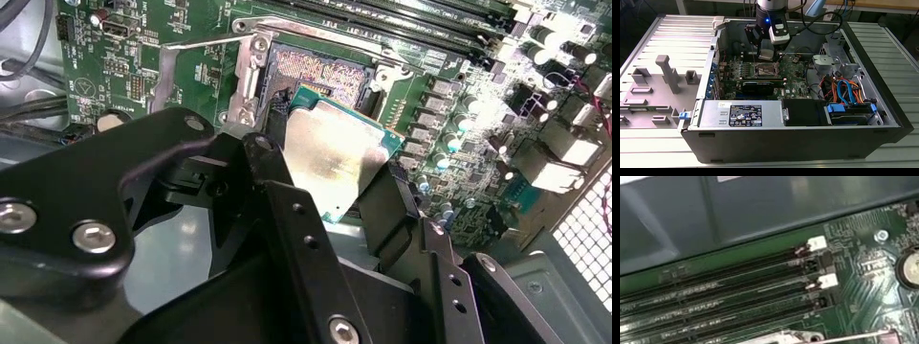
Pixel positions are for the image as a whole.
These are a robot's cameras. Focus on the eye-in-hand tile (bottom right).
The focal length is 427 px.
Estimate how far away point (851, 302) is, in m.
0.237
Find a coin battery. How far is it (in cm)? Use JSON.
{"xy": [917, 266], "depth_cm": 23.3}
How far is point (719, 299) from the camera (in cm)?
23.9
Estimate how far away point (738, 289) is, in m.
0.238
